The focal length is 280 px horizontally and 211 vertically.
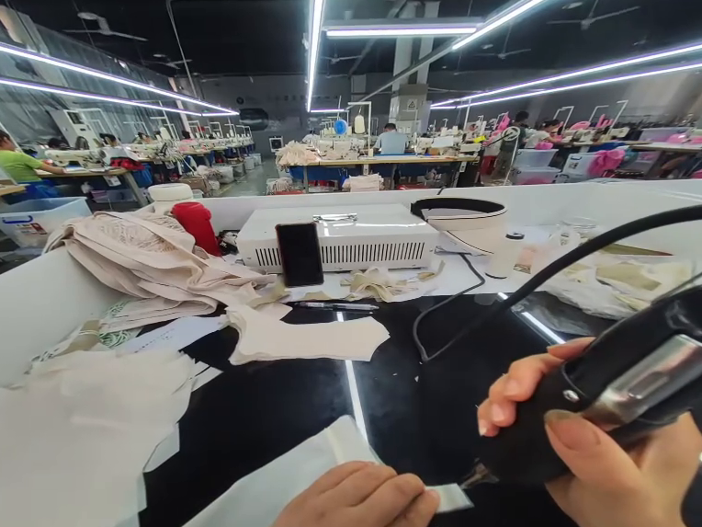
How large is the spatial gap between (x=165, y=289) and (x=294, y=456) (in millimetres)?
392

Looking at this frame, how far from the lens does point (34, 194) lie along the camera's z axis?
188.9 cm

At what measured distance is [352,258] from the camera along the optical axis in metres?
0.588

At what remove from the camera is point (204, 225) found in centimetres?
60.1

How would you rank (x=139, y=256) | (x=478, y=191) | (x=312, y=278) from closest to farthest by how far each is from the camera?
1. (x=139, y=256)
2. (x=312, y=278)
3. (x=478, y=191)

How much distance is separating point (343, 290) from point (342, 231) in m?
0.164

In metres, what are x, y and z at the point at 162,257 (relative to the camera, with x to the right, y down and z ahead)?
(-0.325, -0.015, 0.469)

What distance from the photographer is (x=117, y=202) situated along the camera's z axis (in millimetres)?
3332

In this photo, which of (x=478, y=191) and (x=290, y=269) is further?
(x=478, y=191)

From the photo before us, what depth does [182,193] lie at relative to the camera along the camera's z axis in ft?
2.201

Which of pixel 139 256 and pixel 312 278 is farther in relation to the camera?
pixel 312 278

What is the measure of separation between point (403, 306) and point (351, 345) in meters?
0.158

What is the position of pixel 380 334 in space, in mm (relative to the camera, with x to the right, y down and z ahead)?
(41, 135, 400)

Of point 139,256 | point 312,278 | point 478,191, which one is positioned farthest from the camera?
point 478,191

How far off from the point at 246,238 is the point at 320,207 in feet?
0.878

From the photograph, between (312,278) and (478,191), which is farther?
(478,191)

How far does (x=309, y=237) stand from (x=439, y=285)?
271 mm

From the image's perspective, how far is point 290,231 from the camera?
0.525m

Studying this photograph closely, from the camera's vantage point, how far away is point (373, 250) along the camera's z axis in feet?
1.919

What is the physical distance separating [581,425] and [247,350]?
1.047 ft

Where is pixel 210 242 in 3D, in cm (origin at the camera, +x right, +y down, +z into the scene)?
(-32.0, -6.3, 63.0)

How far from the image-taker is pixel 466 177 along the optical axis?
11.821ft

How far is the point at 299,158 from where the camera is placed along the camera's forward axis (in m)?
2.971
